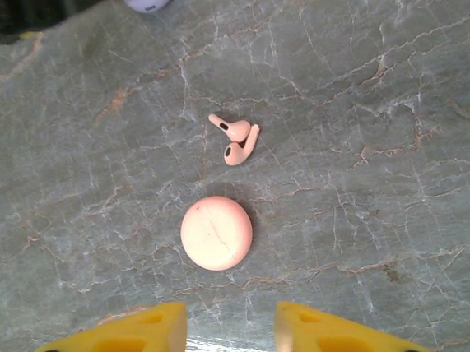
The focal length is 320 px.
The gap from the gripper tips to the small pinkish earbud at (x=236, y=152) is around 13.5 centimeters.
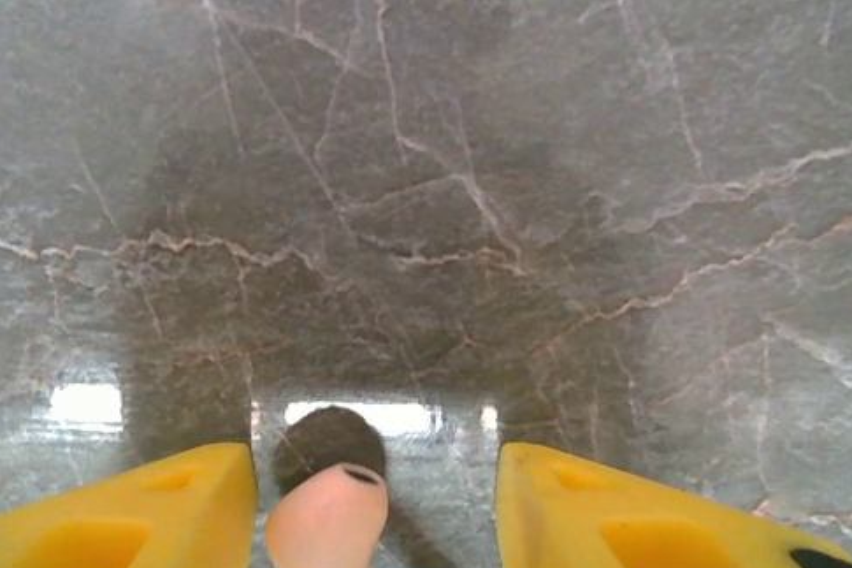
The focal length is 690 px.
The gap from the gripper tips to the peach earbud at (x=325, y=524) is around 1.0 centimeters.
